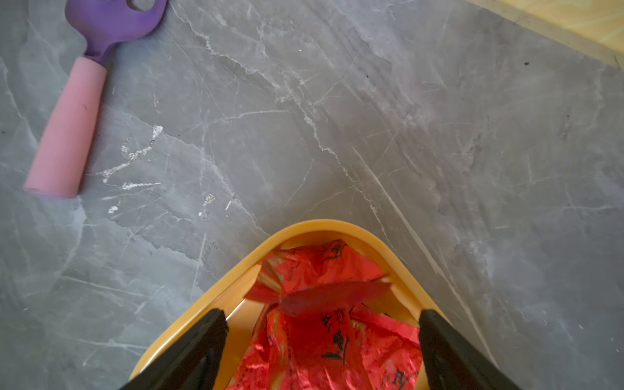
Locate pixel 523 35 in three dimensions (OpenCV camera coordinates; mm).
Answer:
(198, -146, 212)

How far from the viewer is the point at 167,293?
0.173m

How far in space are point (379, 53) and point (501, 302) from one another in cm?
22.9

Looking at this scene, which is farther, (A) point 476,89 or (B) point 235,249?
(A) point 476,89

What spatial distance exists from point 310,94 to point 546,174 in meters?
0.223

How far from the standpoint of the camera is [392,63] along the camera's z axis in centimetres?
20.1

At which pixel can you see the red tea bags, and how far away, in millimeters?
(324, 337), 121 millimeters

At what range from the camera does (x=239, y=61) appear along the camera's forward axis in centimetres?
19.3

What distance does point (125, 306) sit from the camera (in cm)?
17.1

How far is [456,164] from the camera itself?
19.4cm

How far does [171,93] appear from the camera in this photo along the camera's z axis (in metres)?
0.188

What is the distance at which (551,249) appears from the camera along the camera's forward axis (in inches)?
7.54

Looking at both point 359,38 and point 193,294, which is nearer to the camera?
point 193,294

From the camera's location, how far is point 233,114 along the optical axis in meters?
0.189

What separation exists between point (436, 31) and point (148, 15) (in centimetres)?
25.7

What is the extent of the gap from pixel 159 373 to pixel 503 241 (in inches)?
9.52

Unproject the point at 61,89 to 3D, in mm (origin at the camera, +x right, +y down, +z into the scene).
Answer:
(-215, -83, 183)
